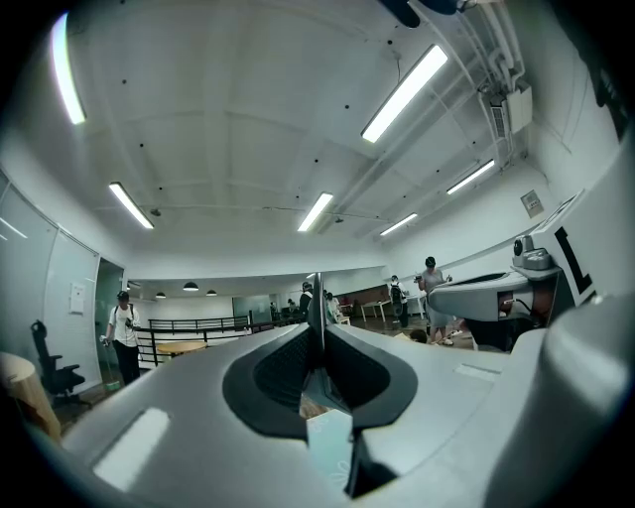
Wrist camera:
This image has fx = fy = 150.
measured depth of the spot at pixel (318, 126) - 1865 mm
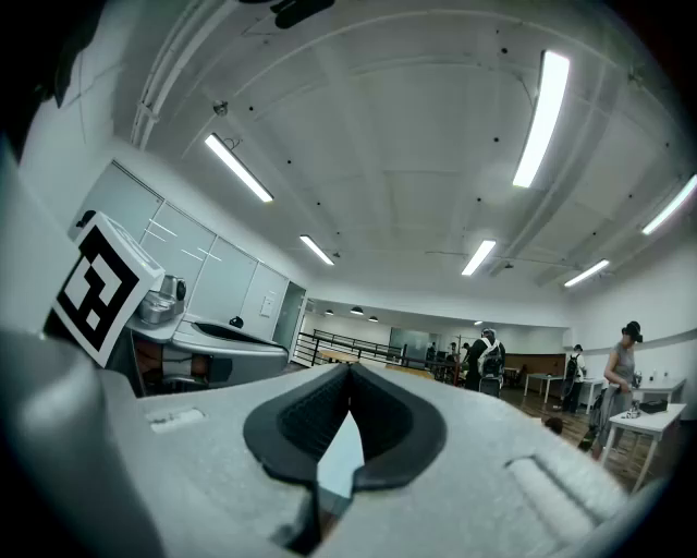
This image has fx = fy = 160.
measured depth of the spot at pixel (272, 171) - 2523 mm
